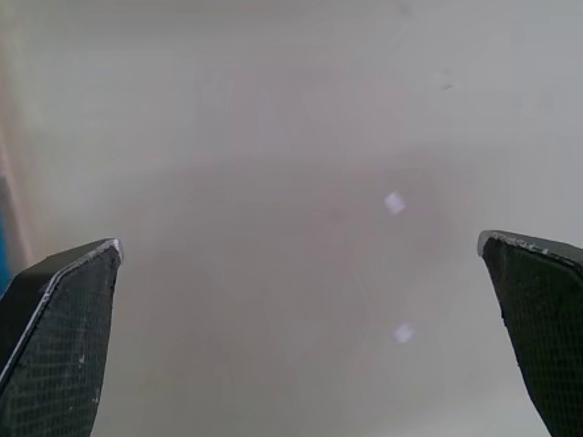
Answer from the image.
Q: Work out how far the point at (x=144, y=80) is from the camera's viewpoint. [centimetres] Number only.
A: 11.5
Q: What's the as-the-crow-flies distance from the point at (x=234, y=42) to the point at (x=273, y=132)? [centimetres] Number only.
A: 2.3
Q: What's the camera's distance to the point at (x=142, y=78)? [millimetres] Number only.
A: 115
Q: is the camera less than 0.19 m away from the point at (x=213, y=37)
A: yes
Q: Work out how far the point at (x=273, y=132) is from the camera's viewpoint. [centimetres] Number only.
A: 12.5
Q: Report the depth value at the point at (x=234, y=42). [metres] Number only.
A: 0.123
